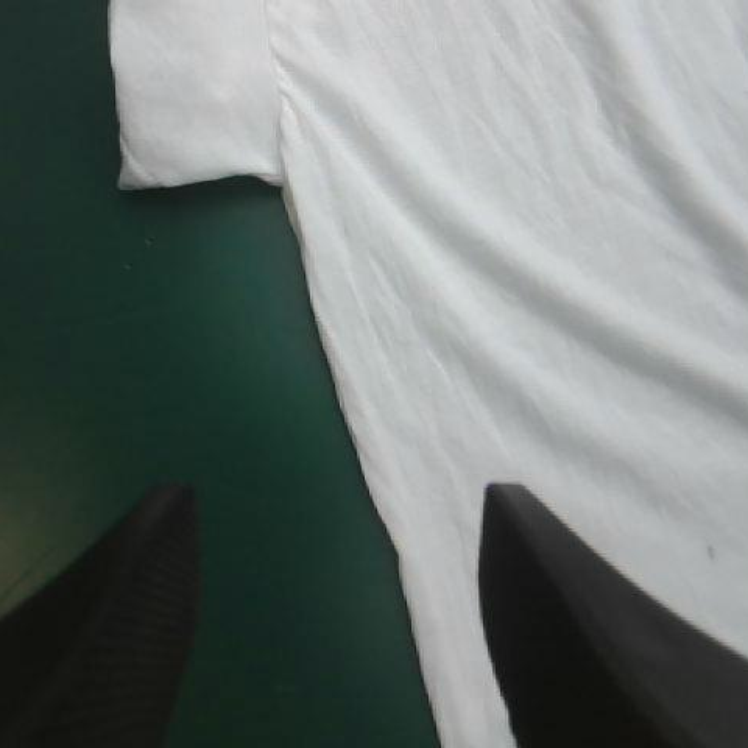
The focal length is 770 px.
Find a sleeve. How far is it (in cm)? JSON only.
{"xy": [197, 89], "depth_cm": 31.9}
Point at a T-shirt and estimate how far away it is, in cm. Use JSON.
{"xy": [564, 206], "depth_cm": 31.5}
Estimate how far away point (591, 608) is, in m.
0.082
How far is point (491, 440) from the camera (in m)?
0.299
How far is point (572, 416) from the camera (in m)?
0.304
